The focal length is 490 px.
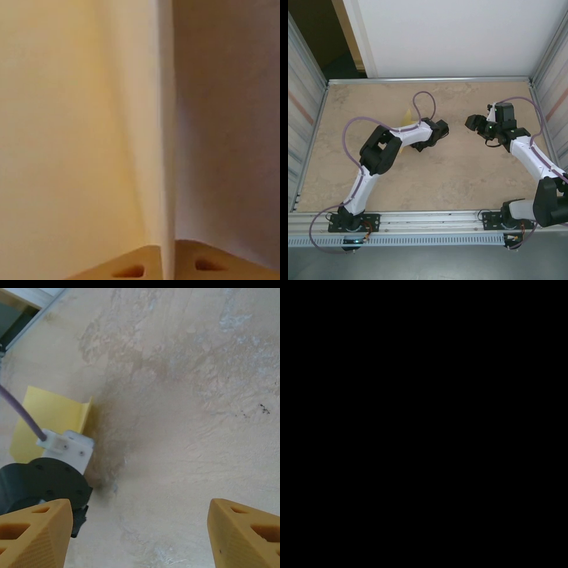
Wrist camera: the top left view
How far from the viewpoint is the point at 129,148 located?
0.096 metres

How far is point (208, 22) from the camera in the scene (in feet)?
0.289

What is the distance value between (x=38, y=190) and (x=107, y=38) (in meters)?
0.036

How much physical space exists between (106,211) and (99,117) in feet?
0.064

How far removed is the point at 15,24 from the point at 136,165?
0.037m

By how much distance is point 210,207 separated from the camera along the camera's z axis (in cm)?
10.7

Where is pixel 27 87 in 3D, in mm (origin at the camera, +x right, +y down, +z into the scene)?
(-23, -11, 101)

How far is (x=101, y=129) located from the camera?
0.098 metres

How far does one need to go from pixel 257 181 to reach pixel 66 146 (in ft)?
0.127

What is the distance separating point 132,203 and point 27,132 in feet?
0.087

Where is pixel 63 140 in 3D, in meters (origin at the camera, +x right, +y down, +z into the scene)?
(-0.015, 0.000, 0.101)

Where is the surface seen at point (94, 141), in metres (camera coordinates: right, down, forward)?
(-0.009, 0.000, 0.099)

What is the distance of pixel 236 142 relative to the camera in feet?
0.310

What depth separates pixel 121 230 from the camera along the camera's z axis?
10.2 centimetres

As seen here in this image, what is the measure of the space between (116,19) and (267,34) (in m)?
0.028

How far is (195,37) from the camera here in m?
0.092

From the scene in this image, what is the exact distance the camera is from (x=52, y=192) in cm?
10.5

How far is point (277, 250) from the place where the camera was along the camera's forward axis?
0.097 m
